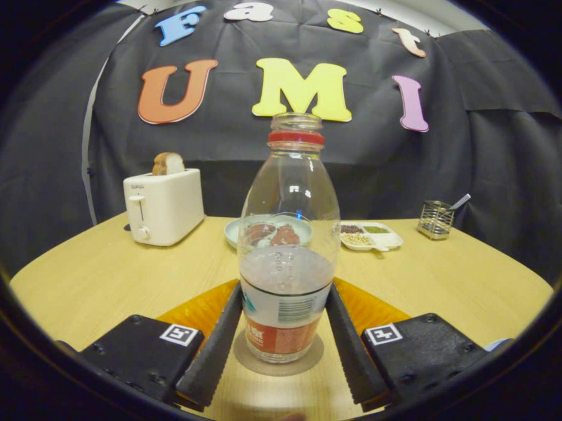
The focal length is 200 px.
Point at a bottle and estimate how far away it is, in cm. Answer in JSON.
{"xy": [290, 229], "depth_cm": 10.2}
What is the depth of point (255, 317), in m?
0.115
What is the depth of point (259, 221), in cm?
10.6
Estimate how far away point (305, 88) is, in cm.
59.9
